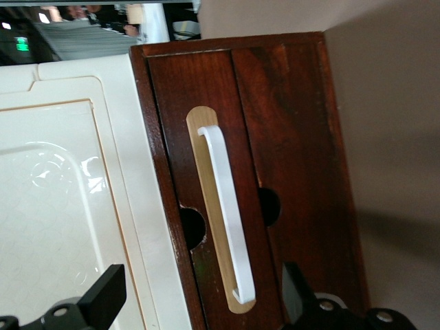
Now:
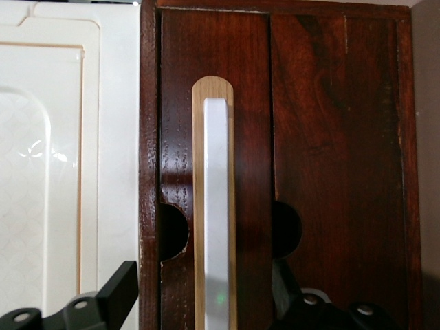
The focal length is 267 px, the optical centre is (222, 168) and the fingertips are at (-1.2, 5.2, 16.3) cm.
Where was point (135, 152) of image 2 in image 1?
[153, 175]
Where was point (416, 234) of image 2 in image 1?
[349, 188]
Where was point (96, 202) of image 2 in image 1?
[132, 220]
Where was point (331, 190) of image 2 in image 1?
[294, 172]
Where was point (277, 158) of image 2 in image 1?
[255, 157]
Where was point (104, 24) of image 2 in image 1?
[104, 77]
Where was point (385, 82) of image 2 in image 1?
[315, 89]
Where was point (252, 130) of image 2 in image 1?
[235, 141]
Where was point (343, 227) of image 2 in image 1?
[305, 194]
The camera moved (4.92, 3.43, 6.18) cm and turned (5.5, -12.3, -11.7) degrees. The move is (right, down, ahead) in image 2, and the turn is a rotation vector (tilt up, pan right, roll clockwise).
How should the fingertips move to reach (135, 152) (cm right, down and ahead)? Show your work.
In image 1: (153, 175)
Lens distortion: small
Without the rotation = (153, 175) rotated by (-5.5, 12.3, 11.7) degrees = (209, 192)
Disparity in x = 209 - 135 = 74 px
Pixels from centre = 209 - 222 = -13 px
Depth = (focal length · move right - pixels from centre · move ahead) / disparity = (267 · 4.92 - (-13) · 6.18) / 74 = (1313.64 - (-80.34)) / 74 = 1393.98 / 74 = 18.8 cm
Right of the camera = (x - centre x) · depth / focal length = (135 - 222) · 18.8 / 267 = -6.1 cm
Down from the camera = (y - centre y) · depth / focal length = (152 - 168) · 18.8 / 267 = -1.1 cm
Offset = (right, down, depth) - fingertips = (-6.1, -1.1, 18.8) - (-1.2, 5.2, 16.3) = (-4.9, -6.3, 2.5) cm
Between the fingers? no
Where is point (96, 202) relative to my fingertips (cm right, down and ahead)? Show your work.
In image 1: (132, 220)
Lens distortion: small
Without the rotation = (132, 220) rotated by (-5.5, 12.3, 11.7) degrees = (180, 230)
Disparity in x = 180 - 96 = 84 px
Pixels from centre = 180 - 222 = -42 px
Depth = (focal length · move right - pixels from centre · move ahead) / disparity = (267 · 4.92 - (-42) · 6.18) / 84 = (1313.64 - (-259.56)) / 84 = 1573.2 / 84 = 18.7 cm
Right of the camera = (x - centre x) · depth / focal length = (96 - 222) · 18.7 / 267 = -8.8 cm
Down from the camera = (y - centre y) · depth / focal length = (202 - 168) · 18.7 / 267 = 2.4 cm
Offset = (right, down, depth) - fingertips = (-8.8, 2.4, 18.7) - (-1.2, 5.2, 16.3) = (-7.6, -2.8, 2.4) cm
Between the fingers? no
